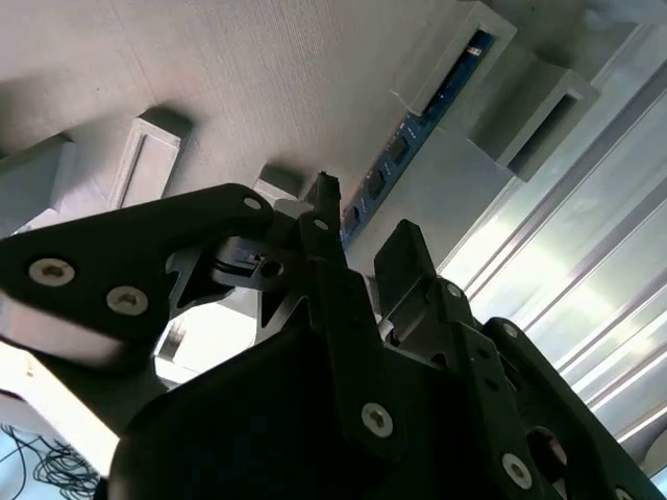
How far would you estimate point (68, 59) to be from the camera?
5.63 inches

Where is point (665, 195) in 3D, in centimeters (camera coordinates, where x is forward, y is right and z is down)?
(17.8, 14.5, -2.2)

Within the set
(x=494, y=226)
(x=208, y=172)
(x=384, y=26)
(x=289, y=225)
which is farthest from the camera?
(x=494, y=226)

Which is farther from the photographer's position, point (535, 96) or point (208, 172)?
point (208, 172)

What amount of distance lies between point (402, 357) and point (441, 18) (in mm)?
113

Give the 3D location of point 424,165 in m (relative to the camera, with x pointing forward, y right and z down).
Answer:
(0.163, 0.037, -0.032)

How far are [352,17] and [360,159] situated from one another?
0.163 ft

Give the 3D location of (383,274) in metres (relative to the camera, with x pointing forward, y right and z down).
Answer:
(0.151, 0.018, 0.010)

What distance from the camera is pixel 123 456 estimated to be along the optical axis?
0.174ft

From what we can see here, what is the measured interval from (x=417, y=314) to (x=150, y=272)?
78mm

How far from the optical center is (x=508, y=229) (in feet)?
0.608

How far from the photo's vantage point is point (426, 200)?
171 mm

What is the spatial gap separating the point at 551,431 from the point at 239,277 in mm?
84

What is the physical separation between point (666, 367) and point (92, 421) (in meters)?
0.286

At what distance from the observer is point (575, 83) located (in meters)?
0.127

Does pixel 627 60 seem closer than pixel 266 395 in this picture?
No

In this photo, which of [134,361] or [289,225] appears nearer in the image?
[134,361]

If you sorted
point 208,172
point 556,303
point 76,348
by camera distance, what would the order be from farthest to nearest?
point 556,303 → point 208,172 → point 76,348

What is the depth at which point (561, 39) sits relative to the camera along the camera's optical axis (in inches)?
5.56

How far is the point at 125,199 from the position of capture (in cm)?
16.1

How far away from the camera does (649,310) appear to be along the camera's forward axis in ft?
0.691

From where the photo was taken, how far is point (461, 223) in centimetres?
17.7
